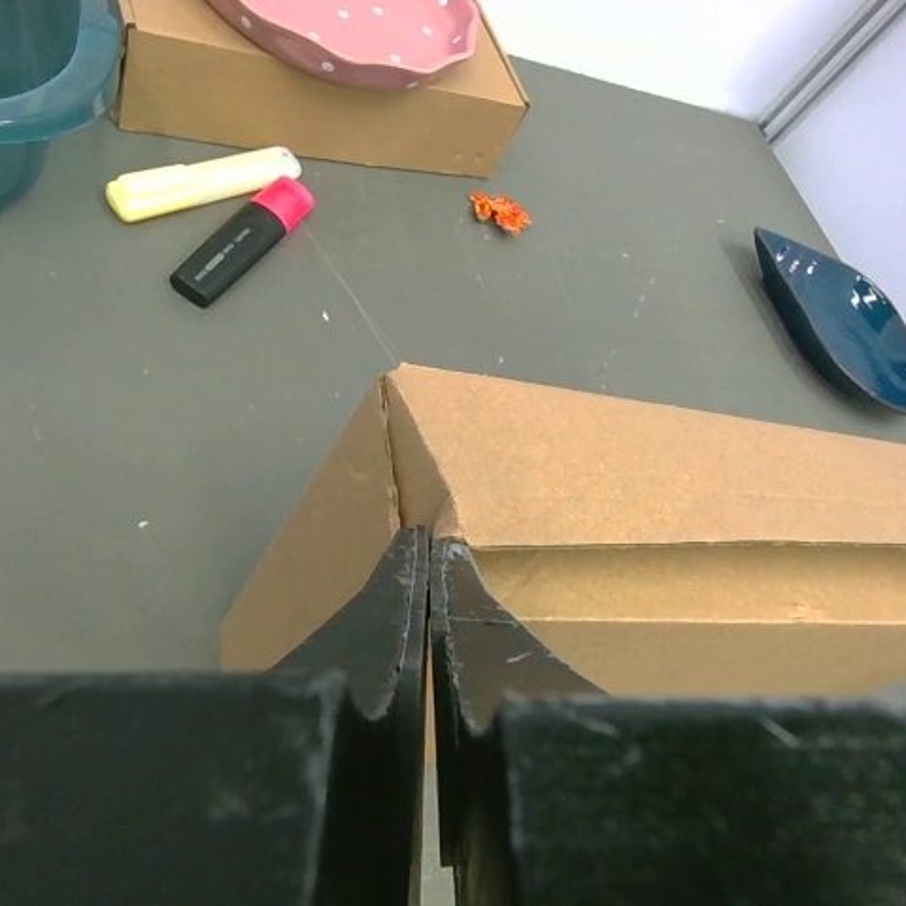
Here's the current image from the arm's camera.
the pink highlighter at (278, 206) measured width ... 0.026 m
point-to-point distance the box at (199, 83)–the pink highlighter at (278, 206) ... 0.078 m
the pink highlighter at (278, 206) distance from lens ... 0.415 m
